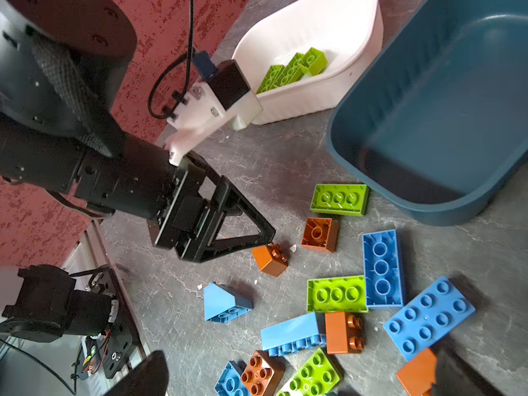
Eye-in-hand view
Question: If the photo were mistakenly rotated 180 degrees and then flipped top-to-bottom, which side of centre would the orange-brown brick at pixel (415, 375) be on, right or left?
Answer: left

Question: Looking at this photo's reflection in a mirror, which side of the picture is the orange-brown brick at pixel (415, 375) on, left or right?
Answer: left

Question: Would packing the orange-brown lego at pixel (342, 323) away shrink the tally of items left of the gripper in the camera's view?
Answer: no

